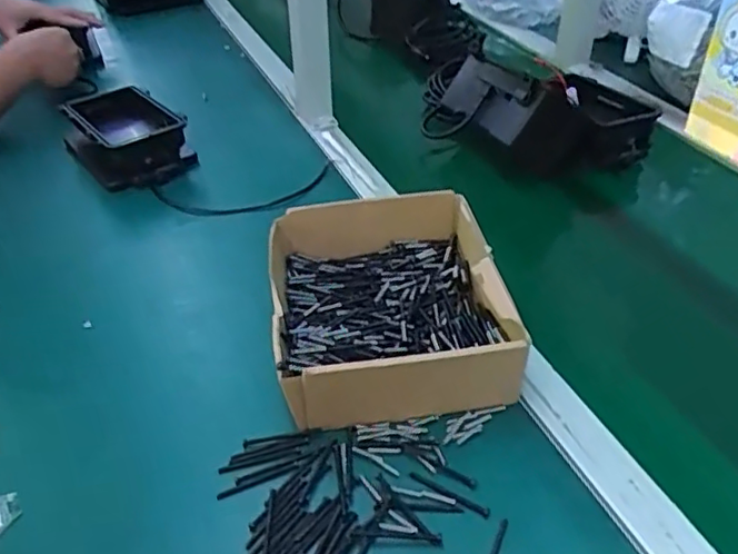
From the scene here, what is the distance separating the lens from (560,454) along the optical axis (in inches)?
19.64

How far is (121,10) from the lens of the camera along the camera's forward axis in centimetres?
167.2

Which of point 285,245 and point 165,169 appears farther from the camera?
point 165,169

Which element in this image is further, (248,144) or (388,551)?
(248,144)

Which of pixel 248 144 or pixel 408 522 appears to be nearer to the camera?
pixel 408 522

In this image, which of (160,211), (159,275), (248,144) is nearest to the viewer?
(159,275)

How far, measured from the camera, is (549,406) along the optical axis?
531 millimetres

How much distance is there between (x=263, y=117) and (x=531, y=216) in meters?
0.444

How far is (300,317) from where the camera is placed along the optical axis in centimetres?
57.8

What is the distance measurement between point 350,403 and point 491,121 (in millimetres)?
422

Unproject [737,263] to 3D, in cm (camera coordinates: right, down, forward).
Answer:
(57.9, -2.2, 107.0)

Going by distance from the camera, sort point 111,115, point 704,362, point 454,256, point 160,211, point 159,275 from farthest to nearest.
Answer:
1. point 704,362
2. point 111,115
3. point 160,211
4. point 159,275
5. point 454,256

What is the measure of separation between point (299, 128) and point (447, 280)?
0.436 metres

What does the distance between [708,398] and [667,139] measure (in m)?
0.493

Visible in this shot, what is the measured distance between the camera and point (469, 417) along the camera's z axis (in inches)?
20.68

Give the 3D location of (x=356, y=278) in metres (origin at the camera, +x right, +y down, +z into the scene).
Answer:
(-0.012, 0.002, 0.634)

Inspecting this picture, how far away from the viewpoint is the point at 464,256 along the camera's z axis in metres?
0.657

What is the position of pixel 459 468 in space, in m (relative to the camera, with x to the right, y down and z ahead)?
(0.066, 0.140, 0.494)

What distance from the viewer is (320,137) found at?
3.010ft

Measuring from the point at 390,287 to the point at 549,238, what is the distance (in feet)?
1.200

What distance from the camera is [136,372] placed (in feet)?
2.018

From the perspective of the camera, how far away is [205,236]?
0.755m

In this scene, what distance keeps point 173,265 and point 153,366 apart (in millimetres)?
144
